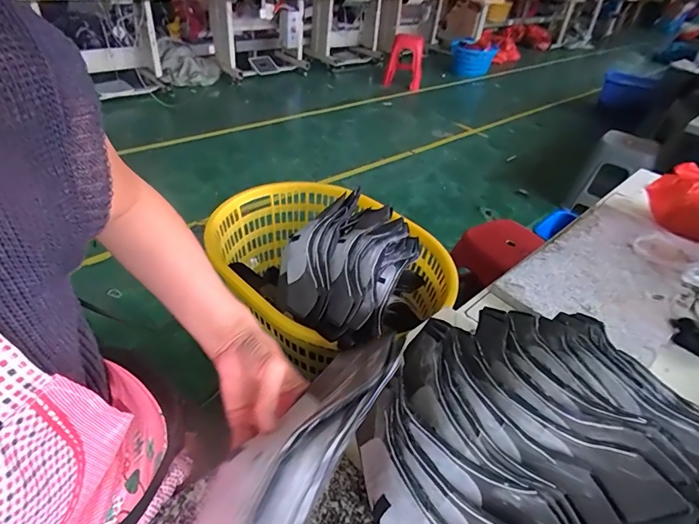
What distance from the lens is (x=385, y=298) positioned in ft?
2.612

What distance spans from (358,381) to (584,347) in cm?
38.4

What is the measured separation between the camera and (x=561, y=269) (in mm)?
921

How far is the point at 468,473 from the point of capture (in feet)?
1.395

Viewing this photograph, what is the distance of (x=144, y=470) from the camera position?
420mm

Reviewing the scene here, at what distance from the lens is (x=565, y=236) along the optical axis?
1.030 metres

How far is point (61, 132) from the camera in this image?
21.3 centimetres

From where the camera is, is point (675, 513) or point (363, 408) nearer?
point (363, 408)

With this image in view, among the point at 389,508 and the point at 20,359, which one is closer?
the point at 20,359

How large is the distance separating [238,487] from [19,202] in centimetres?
22.9

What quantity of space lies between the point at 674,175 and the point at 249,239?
1.111m

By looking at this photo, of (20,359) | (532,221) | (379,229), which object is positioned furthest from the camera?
(532,221)

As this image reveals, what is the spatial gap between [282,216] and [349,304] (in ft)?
1.884

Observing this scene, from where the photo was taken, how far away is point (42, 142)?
8.15 inches

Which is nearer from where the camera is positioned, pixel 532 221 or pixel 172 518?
pixel 172 518

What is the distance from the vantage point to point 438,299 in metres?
0.996

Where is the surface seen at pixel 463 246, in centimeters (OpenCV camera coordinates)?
(42.3, -5.6, 155.5)

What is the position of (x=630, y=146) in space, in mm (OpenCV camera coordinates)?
(1529, -630, 2276)

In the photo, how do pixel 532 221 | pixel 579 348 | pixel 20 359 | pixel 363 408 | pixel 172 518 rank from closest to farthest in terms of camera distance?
pixel 20 359
pixel 363 408
pixel 172 518
pixel 579 348
pixel 532 221

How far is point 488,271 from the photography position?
144.8 cm

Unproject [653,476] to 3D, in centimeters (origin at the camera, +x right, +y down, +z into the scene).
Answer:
(28.5, 20.1, 39.2)

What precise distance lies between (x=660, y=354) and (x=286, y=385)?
2.399 ft

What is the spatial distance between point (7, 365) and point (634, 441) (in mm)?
504
